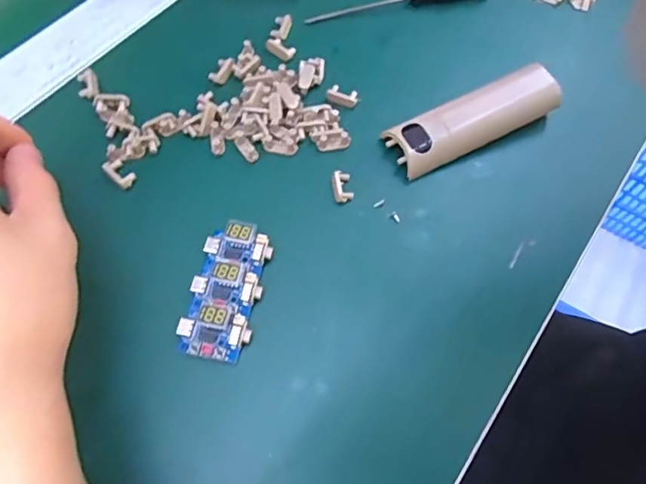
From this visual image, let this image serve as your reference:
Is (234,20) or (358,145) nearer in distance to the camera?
(358,145)

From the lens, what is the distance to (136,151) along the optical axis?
28.1cm

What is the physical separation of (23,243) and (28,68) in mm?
176

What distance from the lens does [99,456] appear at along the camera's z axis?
0.212m

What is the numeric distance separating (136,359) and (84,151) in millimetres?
123

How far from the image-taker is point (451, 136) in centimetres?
27.8

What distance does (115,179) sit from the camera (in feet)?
0.896

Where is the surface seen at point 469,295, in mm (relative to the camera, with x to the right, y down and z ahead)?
(90, 32, 301)

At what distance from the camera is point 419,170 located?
10.98 inches

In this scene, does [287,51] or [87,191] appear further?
[287,51]

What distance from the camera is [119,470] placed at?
0.214 metres

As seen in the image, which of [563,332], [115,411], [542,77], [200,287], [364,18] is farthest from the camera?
[563,332]

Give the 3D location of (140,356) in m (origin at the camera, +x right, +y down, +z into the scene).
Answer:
(-0.084, 0.053, 0.238)

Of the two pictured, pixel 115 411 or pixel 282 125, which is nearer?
pixel 115 411

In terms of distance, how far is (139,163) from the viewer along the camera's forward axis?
0.281 m

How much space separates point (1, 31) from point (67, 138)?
2.590 ft

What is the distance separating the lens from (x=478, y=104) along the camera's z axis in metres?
0.282

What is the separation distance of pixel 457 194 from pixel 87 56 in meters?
0.242

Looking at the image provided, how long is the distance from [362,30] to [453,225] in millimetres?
145

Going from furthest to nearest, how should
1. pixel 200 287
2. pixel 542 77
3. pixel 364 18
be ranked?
pixel 364 18 > pixel 542 77 > pixel 200 287

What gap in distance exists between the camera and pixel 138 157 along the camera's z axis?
283 mm

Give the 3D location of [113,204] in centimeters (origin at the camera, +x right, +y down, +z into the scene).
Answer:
(-11.0, -2.0, 27.0)

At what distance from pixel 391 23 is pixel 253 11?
0.093m
